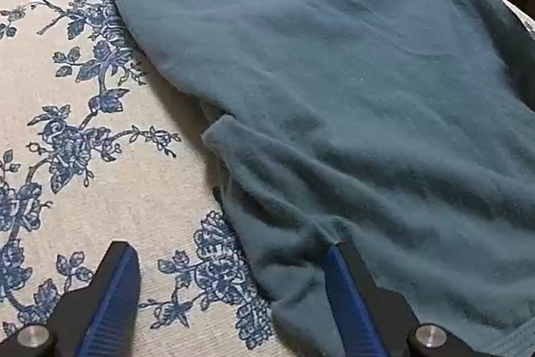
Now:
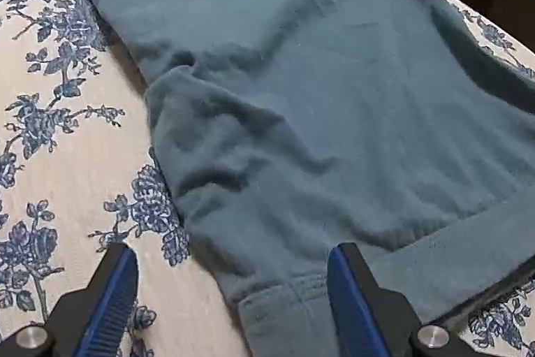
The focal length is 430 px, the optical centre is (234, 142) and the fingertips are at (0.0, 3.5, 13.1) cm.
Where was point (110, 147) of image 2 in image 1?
[163, 183]
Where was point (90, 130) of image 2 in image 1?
[136, 159]
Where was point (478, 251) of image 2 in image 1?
out of view
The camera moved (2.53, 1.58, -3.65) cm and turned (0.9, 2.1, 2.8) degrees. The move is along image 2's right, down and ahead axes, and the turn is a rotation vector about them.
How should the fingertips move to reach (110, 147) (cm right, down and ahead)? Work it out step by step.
Match in image 1: (163, 183)
Lens distortion: small
Without the rotation = (163, 183) rotated by (-0.9, -2.1, -2.8) degrees = (149, 194)
Parallax in y = 194 − 147 = 47 px
Pixels from centre = 194 − 142 = 52 px
Depth = (focal length × move down − pixels from centre × move ahead) / parallax = (430 × 1.58 − 52 × (-3.65)) / 47 = (679.4 − (-189.8)) / 47 = 869.2 / 47 = 18.5 cm
Right of the camera ≈ -5.5 cm
Down from the camera ≈ 0.2 cm
From the fingertips = (right, down, depth) − fingertips = (-5.5, 0.2, 18.5) − (0.0, 3.5, 13.1) = (-5.5, -3.3, 5.4) cm
Would closing now pinch that exact spot? no
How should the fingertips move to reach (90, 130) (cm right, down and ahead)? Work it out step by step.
Match in image 1: (136, 159)
Lens distortion: small
Without the rotation = (136, 159) rotated by (-0.9, -2.1, -2.8) degrees = (120, 171)
Parallax in y = 171 − 130 = 41 px
Pixels from centre = 171 − 142 = 29 px
Depth = (focal length × move down − pixels from centre × move ahead) / parallax = (430 × 1.58 − 29 × (-3.65)) / 41 = (679.4 − (-105.85)) / 41 = 785.25 / 41 = 19.2 cm
Right of the camera ≈ -6.7 cm
Down from the camera ≈ -0.6 cm
From the fingertips = (right, down, depth) − fingertips = (-6.7, -0.6, 19.2) − (0.0, 3.5, 13.1) = (-6.7, -4.1, 6.1) cm
Would closing now pinch that exact spot? no
